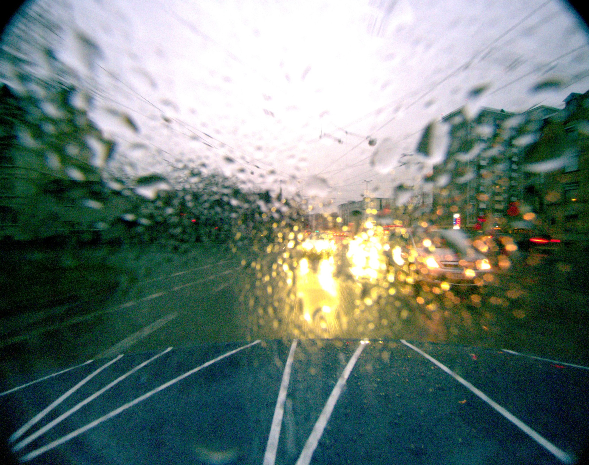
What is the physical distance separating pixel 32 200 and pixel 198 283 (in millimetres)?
35308

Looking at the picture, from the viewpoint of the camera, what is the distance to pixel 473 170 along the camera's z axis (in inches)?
2624

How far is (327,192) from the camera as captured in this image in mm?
21216

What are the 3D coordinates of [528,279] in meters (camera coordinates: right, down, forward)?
(8.08, 1.63, 7.13)

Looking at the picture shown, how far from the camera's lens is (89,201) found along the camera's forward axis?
27.1 meters

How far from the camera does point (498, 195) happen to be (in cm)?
6849

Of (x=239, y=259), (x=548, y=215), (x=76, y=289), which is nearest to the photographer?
(x=76, y=289)

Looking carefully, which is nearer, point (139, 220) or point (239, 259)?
point (239, 259)

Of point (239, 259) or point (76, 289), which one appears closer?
point (76, 289)

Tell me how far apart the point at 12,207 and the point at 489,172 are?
355ft

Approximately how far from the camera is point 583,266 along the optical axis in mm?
10025

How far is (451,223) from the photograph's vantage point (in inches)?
2819

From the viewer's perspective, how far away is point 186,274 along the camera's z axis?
8233mm

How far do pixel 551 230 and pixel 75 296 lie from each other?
137ft

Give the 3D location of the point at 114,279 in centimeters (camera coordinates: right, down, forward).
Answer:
(-598, 156, 697)

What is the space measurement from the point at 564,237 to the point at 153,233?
50707mm

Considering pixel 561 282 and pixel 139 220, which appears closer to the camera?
pixel 561 282

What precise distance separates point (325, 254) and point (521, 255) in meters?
14.5

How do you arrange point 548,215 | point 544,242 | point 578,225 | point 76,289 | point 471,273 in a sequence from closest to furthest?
point 471,273, point 76,289, point 544,242, point 578,225, point 548,215

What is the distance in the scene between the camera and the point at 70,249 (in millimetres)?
17085

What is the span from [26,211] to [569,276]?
46.9m

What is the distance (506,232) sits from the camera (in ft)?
133

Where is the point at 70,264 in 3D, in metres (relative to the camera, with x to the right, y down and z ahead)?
(-10.26, 1.45, 9.65)
